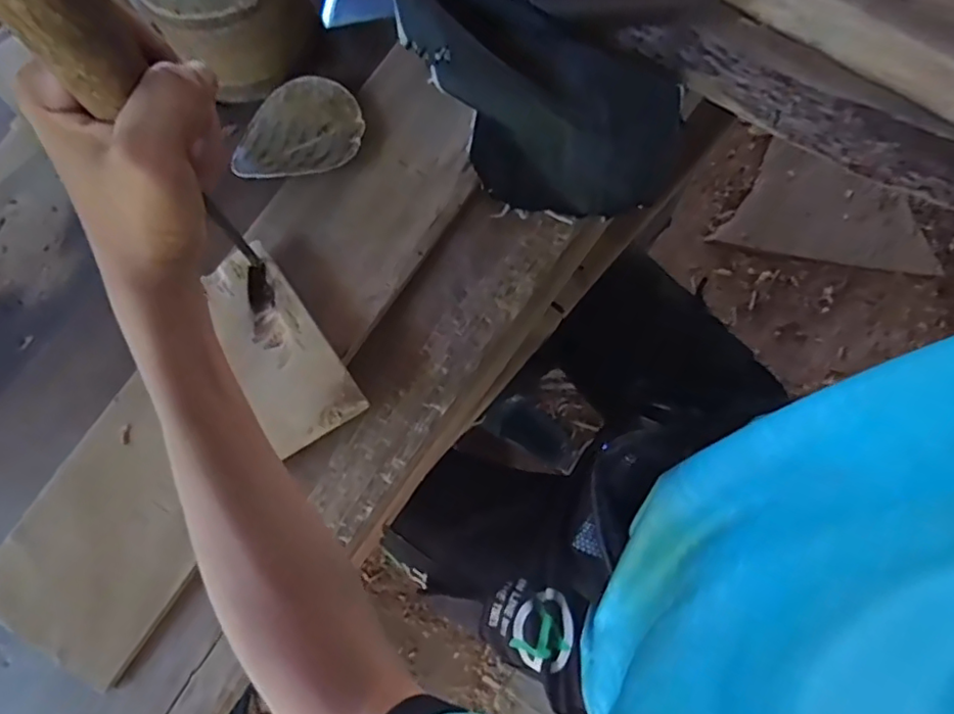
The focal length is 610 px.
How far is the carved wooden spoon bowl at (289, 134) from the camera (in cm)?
40.8
